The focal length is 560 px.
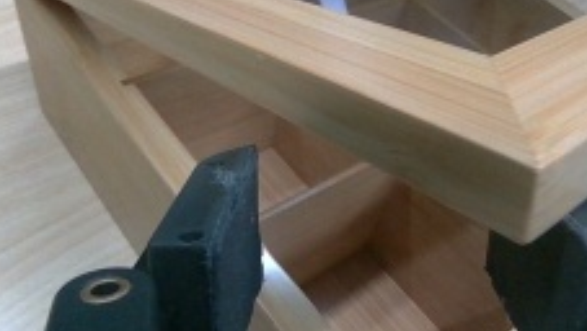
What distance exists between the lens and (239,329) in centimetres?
8.7

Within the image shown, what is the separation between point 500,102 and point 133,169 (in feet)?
0.46

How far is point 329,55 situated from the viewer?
93mm

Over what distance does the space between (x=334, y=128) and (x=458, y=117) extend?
22mm

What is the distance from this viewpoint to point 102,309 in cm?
6.6

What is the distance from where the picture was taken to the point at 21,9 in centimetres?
23.4

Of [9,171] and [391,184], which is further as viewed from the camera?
[9,171]

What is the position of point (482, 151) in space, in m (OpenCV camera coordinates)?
(0.024, -0.002, 0.069)

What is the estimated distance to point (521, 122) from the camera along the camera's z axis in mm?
73

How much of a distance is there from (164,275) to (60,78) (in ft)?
0.57

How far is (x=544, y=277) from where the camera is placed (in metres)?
0.08

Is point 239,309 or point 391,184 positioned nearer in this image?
point 239,309

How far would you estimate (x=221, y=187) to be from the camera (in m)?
0.09

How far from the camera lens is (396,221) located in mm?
217

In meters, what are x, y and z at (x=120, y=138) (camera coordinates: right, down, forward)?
(-0.057, -0.009, 0.188)

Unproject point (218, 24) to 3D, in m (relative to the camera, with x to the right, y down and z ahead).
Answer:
(-0.015, -0.028, 0.113)

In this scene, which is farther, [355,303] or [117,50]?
[355,303]

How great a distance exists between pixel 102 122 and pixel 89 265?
0.06 meters

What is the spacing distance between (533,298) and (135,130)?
0.435 ft

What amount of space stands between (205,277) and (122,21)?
110 millimetres

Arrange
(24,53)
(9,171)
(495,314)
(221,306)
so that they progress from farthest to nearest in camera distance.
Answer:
(24,53), (9,171), (495,314), (221,306)

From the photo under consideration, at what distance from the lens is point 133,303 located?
0.07m

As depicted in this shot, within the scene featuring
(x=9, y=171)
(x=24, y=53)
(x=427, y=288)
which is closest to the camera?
(x=427, y=288)
